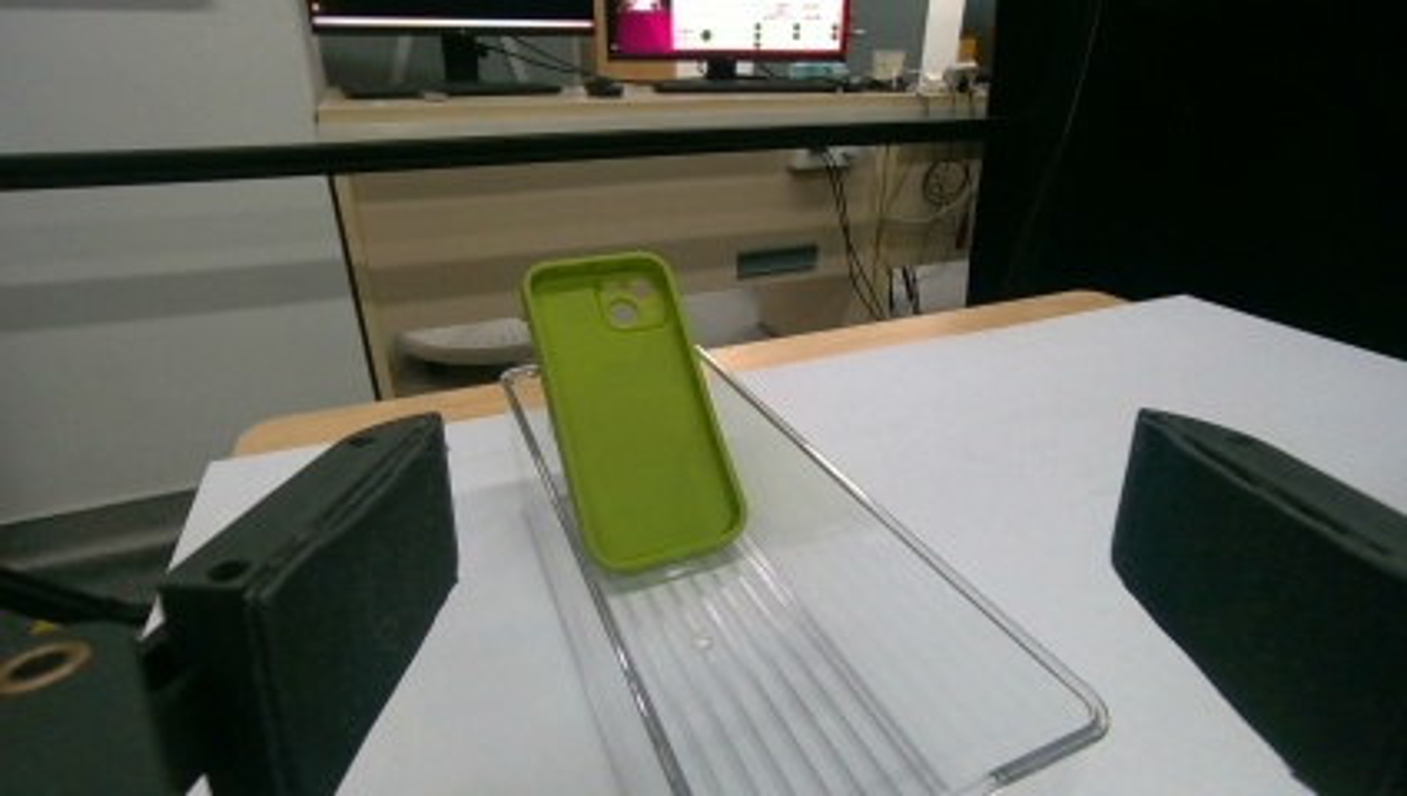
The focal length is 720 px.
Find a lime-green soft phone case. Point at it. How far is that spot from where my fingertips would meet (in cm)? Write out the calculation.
Where the fingertips would meet: at (766, 445), depth ≈ 11.4 cm
Lime-green soft phone case: at (652, 479), depth ≈ 33.2 cm
Forward = object depth - fingertip depth = 33.2 - 11.4 = 21.8 cm
Right of the fingertips ≈ -3.4 cm
Down from the fingertips ≈ 3.0 cm
Straight-line distance = √(forward² + right² + down²) = √(21.8² + (-3.4)² + 3.0²) = 22.3 cm
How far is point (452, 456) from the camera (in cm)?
41.5
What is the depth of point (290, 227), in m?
1.267
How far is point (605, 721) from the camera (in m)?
0.249
